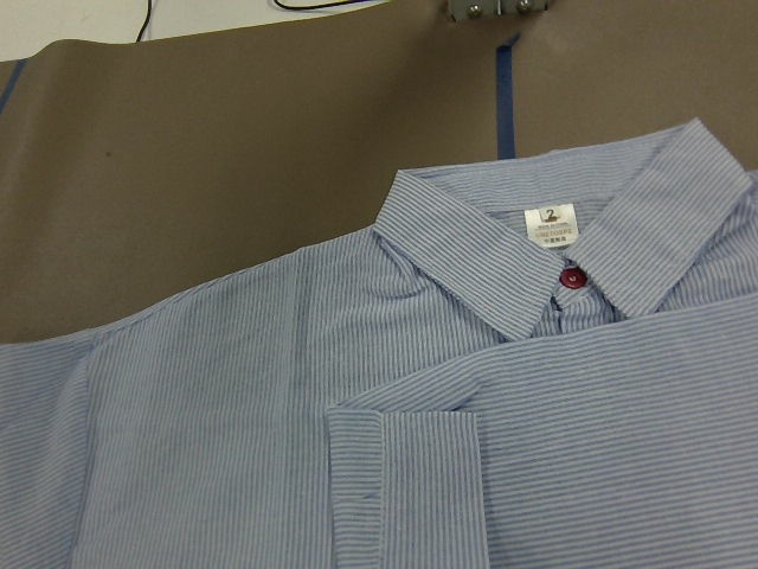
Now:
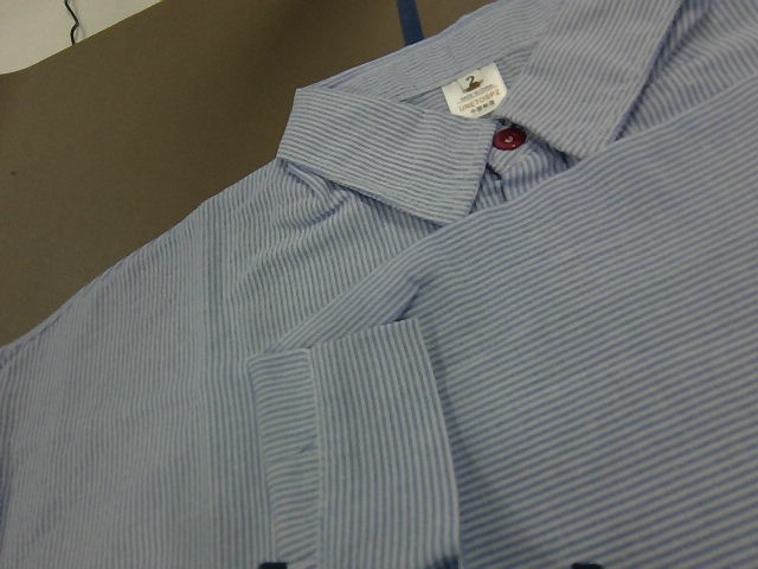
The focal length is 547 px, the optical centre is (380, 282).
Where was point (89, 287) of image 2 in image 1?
[182, 295]
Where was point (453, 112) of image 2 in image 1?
[530, 236]
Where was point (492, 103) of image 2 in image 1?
[563, 239]
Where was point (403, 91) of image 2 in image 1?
[491, 204]
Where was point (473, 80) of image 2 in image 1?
[552, 213]
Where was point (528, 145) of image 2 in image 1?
[587, 289]
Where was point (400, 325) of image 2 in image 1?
[461, 415]
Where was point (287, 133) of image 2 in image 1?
[385, 210]
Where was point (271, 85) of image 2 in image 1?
[372, 153]
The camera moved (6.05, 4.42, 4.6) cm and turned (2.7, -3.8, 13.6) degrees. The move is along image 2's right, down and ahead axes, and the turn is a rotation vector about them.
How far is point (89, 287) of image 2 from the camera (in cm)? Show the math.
Match in image 1: (182, 295)
Lens distortion: small
With the camera's turn undone = (182, 295) rotated by (-2.7, 3.8, -13.6) degrees = (232, 361)
Disparity in x = 232 - 89 = 143 px
Pixels from centre = 232 - 380 = -148 px
Depth = (focal length * move right - pixels from centre * move ahead) / disparity = (547 * 6.05 - (-148) * 4.6) / 143 = (3309.35 - (-680.8)) / 143 = 3990.15 / 143 = 27.9 cm
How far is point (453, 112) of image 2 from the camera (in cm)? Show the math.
Match in image 1: (530, 236)
Lens distortion: small
With the camera's turn undone = (530, 236) rotated by (-2.7, 3.8, -13.6) degrees = (556, 222)
Disparity in y = 222 - 112 = 110 px
Pixels from centre = 222 - 282 = -60 px
Depth = (focal length * move down - pixels from centre * move ahead) / disparity = (547 * 4.42 - (-60) * 4.6) / 110 = (2417.74 - (-276)) / 110 = 2693.74 / 110 = 24.5 cm
